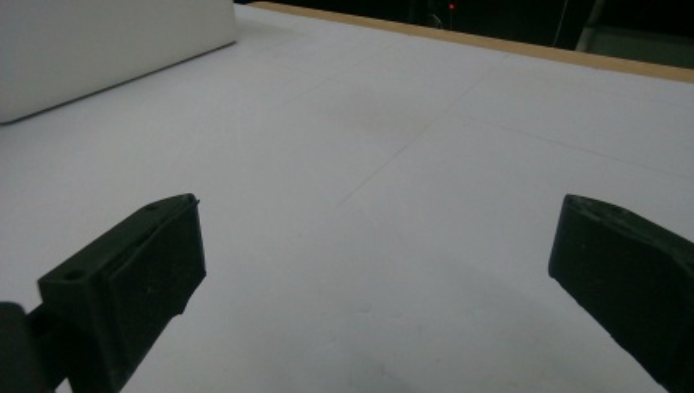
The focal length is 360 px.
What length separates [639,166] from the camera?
21.9 cm

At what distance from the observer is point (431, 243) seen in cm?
18.1

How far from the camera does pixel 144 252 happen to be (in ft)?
0.22

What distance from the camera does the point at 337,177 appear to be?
224 millimetres

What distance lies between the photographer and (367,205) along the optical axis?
204 millimetres

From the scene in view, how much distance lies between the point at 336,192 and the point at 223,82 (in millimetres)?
206

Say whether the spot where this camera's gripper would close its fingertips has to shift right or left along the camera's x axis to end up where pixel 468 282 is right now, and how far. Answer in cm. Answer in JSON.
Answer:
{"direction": "right", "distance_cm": 4.7}

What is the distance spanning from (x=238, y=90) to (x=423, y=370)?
286 mm

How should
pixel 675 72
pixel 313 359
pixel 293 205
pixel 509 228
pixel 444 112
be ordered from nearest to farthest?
pixel 313 359
pixel 509 228
pixel 293 205
pixel 444 112
pixel 675 72

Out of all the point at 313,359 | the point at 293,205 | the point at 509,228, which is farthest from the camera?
the point at 293,205

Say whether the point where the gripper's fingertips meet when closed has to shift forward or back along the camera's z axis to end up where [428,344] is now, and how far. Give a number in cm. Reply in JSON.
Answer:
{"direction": "forward", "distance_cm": 2.9}

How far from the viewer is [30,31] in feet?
0.93

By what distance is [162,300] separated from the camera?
72 millimetres

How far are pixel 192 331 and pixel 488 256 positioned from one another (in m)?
0.14

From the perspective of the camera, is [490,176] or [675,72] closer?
[490,176]

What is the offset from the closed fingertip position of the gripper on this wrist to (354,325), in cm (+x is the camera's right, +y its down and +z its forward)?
(-0.5, 4.8, 3.7)

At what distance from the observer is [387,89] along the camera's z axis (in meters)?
0.32

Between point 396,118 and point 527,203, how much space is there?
0.391ft

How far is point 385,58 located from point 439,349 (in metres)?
0.31

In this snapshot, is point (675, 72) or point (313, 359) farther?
point (675, 72)

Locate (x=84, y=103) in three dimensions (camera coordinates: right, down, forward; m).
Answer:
(-0.240, -0.084, 0.323)

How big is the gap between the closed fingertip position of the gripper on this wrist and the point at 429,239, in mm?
79

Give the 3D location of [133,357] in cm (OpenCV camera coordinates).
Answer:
(-3.8, 2.9, 6.3)

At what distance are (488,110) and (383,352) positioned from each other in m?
0.21

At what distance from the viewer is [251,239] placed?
18.8 cm

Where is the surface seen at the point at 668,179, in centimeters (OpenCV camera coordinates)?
(19.0, -1.0, 20.9)

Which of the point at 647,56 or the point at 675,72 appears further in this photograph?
the point at 647,56
